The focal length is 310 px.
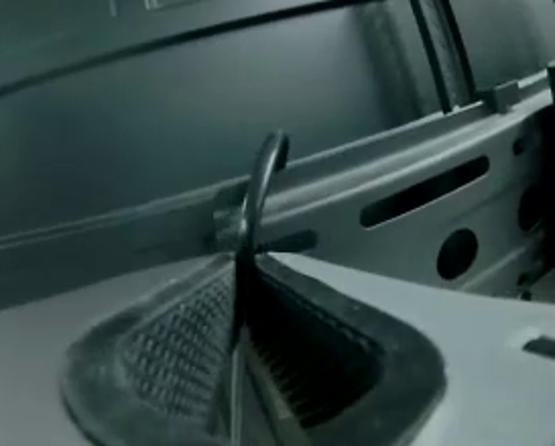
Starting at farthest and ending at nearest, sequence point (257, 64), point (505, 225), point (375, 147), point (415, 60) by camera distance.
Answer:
point (415, 60)
point (257, 64)
point (505, 225)
point (375, 147)

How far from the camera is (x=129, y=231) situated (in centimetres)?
21.2

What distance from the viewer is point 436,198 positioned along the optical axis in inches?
6.01

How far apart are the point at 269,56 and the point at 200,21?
0.06 meters

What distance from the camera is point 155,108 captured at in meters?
0.19

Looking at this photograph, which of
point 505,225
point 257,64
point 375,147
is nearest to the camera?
point 375,147

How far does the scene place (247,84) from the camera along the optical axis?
0.656ft

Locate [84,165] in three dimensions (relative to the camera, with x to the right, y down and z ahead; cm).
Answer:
(-13.7, -3.3, 19.4)

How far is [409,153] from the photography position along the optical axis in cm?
14.9

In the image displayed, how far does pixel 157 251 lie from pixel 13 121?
14.8 cm

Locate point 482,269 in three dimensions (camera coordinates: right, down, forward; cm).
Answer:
(12.1, 3.5, 17.8)

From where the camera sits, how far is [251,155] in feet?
0.70

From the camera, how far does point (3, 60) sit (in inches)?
6.32

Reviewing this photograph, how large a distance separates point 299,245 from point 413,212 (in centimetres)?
5.9

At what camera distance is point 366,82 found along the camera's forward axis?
0.711 ft

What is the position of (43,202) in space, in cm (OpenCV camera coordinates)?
(-17.1, -0.4, 19.5)

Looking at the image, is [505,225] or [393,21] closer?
[505,225]

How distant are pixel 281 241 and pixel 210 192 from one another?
94mm

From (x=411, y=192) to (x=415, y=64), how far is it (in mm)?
143

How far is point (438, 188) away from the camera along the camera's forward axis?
0.494ft

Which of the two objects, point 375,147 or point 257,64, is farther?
point 257,64

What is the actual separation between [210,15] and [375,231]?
18.1 cm

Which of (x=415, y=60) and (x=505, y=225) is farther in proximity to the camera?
(x=415, y=60)
